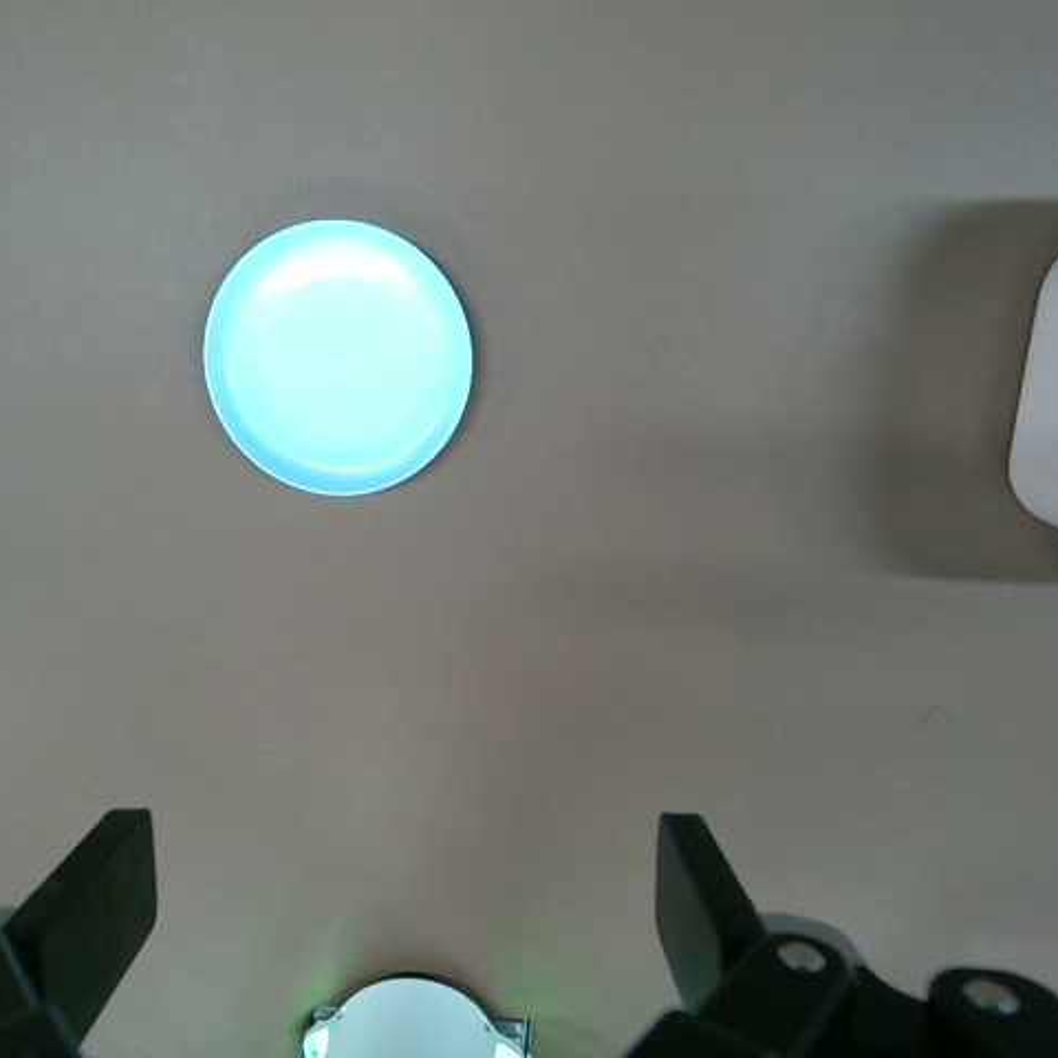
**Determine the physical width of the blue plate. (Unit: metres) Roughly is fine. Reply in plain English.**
Roughly 0.18m.

